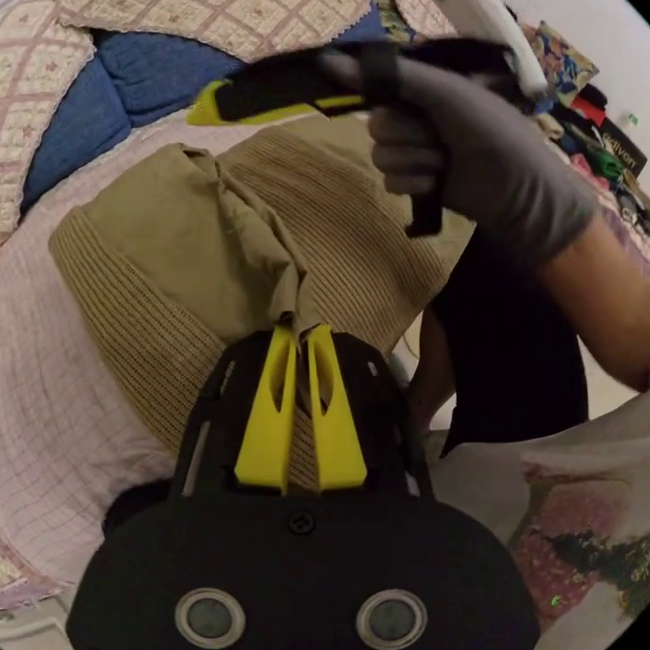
The surface at (113, 405) appears at a camera distance of twenty-two centimetres.
The surface at (117, 407) appears at a camera distance of twenty-two centimetres.
The surface at (125, 474) appears at a camera distance of twenty-one centimetres.
The surface at (144, 134) appears at a camera distance of forty-seven centimetres.
The surface at (143, 496) appears at a camera distance of twenty-two centimetres.
